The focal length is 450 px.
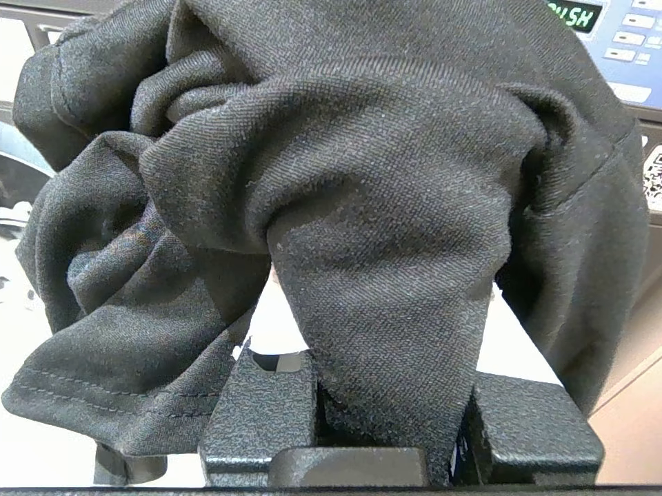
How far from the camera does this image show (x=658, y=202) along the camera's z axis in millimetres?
539

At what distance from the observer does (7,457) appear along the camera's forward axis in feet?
3.470

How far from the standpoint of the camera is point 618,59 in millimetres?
419

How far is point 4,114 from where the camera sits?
0.588 metres

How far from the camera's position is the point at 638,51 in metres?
0.415

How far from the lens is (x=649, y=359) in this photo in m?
0.756

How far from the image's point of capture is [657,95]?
0.445 metres

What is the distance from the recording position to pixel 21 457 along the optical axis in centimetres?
106.0

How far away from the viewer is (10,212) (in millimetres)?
750
